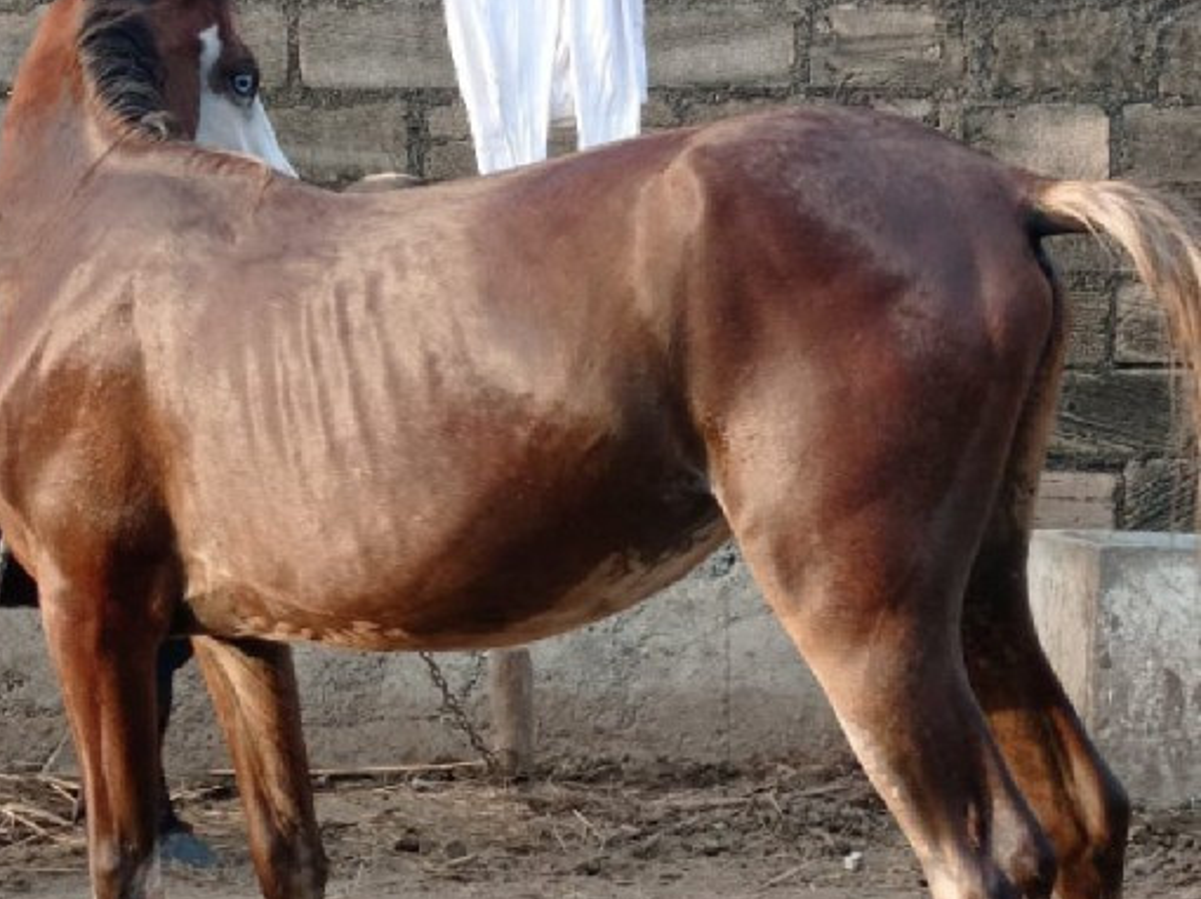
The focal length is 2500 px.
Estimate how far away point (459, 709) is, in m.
7.746
